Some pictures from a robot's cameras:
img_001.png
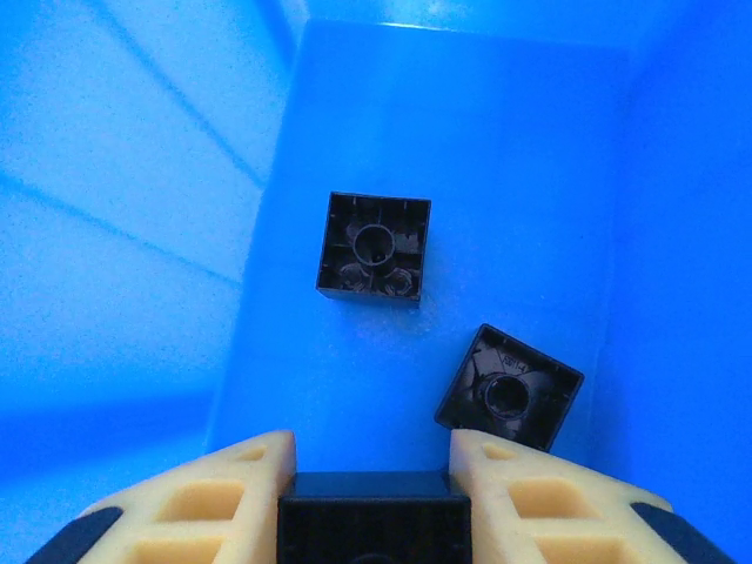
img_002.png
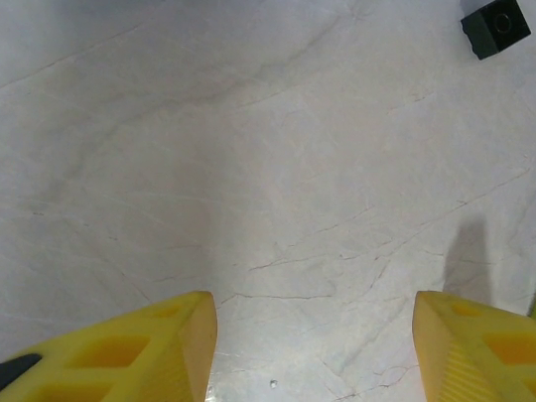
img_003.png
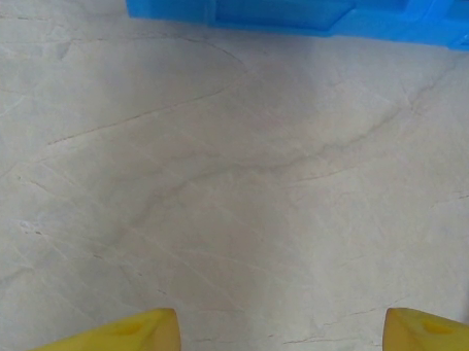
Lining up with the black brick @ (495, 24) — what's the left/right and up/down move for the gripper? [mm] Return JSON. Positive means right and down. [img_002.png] {"right_mm": 122, "down_mm": -44}
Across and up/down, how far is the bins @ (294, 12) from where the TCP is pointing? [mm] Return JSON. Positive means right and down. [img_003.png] {"right_mm": 9, "down_mm": -57}
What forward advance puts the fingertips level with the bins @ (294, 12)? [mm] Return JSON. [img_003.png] {"estimate_mm": 164}
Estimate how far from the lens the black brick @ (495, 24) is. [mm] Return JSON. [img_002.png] {"estimate_mm": 256}
